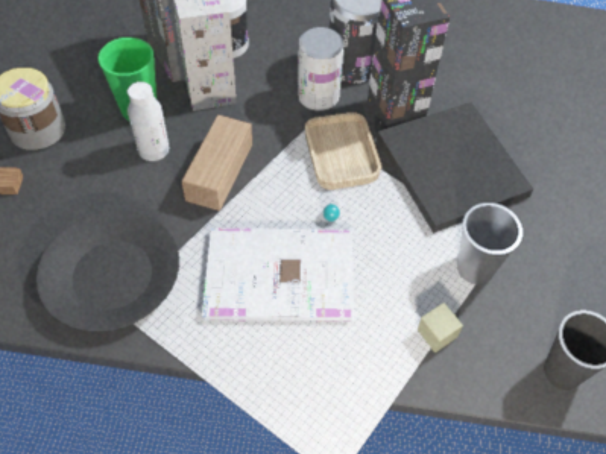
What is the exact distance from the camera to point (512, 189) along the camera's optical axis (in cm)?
105.9

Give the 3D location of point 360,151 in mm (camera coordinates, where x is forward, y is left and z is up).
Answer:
(1114, -88, 115)

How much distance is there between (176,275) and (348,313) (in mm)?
226

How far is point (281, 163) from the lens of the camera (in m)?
1.103

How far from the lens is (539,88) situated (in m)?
1.198

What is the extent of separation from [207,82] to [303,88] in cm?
14.4

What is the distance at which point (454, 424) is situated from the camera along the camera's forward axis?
1603 mm

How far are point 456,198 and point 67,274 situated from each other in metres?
0.536

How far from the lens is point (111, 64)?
109.0 centimetres

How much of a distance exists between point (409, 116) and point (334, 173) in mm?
153

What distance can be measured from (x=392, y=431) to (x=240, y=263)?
76.4cm

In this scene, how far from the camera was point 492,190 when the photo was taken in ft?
3.468

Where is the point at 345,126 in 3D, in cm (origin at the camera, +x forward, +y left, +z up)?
(113.9, -6.6, 15.6)

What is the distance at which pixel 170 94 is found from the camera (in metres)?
1.171

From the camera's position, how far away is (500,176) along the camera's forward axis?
1070mm

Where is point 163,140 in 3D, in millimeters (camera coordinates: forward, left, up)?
(1080, 201, 125)

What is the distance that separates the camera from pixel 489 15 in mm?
1291

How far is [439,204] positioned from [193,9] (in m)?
0.435
